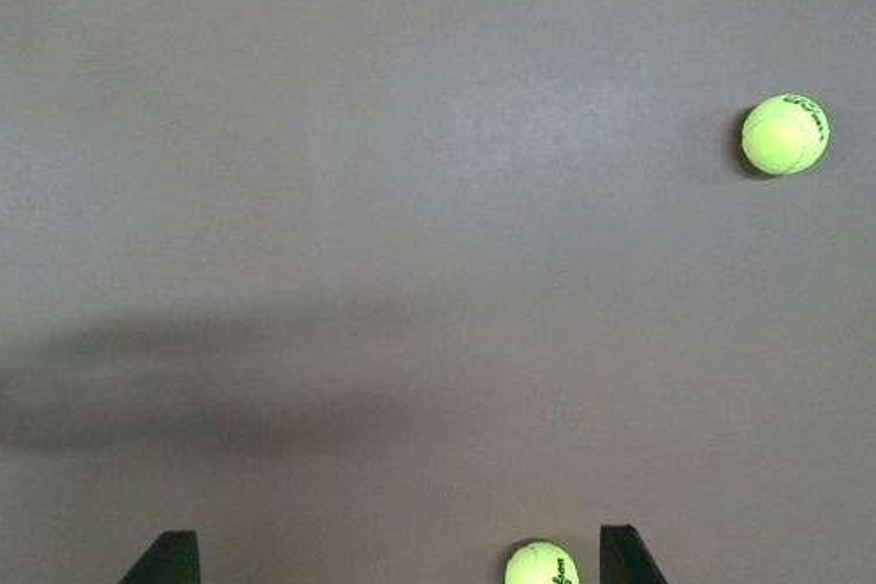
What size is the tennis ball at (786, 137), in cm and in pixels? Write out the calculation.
Real size ≈ 6.3 cm
Edge pixels: (786, 95), (786, 173)
Size in the image = 173 - 95 = 78 px
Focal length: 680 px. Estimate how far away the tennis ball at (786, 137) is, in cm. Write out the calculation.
Depth = focal length × real size / size in the image = 680 × 6.3 / 78 = 54.9 cm
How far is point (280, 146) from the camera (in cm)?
61.0
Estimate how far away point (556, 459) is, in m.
0.648
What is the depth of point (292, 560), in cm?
66.3
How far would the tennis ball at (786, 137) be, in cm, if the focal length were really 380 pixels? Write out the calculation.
Depth = focal length × real size / size in the image = 380 × 6.3 / 78 = 30.7 cm
